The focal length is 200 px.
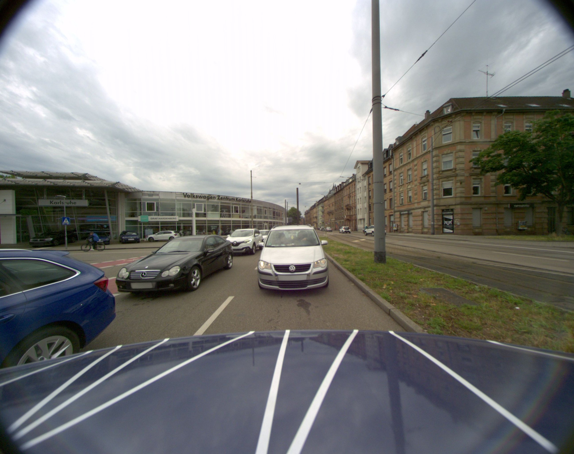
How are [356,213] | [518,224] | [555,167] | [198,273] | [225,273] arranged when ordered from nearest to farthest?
1. [198,273]
2. [225,273]
3. [555,167]
4. [518,224]
5. [356,213]

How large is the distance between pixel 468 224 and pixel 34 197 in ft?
175

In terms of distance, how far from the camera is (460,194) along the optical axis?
25.1 meters

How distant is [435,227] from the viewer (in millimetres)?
27039

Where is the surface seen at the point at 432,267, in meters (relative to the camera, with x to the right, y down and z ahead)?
(5.59, 1.49, 7.80)

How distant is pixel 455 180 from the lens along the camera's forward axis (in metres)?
25.4

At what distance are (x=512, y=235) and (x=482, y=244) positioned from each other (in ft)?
27.2

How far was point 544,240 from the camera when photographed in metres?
17.1

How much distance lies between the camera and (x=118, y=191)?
89.0 ft

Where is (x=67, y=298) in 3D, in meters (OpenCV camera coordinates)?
(-2.47, 0.77, 2.26)

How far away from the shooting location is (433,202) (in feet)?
86.4

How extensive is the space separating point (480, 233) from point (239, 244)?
30.2 meters

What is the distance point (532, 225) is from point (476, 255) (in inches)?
1018

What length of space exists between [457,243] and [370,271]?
54.2 feet

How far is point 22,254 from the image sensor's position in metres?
17.8

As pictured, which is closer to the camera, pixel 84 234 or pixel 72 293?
pixel 72 293

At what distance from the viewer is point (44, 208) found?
86.4 feet

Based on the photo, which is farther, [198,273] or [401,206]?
[401,206]

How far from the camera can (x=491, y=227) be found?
25117mm

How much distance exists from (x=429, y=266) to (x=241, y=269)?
7.61 meters

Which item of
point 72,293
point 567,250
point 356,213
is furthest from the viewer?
point 356,213

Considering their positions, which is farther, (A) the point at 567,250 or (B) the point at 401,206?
(B) the point at 401,206

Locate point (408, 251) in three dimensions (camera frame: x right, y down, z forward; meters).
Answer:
(7.38, 1.36, 12.37)
